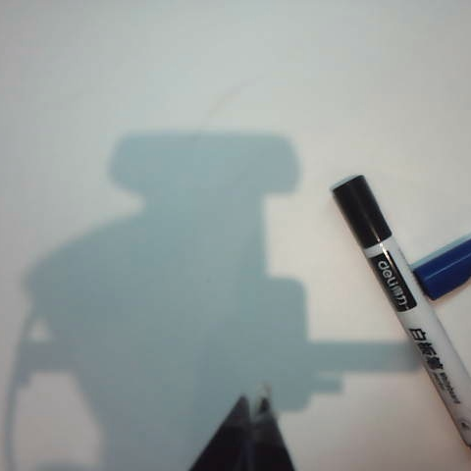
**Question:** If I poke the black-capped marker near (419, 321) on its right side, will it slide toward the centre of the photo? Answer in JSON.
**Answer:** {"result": "yes"}

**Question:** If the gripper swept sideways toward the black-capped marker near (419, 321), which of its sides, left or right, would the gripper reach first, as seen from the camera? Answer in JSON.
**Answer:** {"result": "left"}

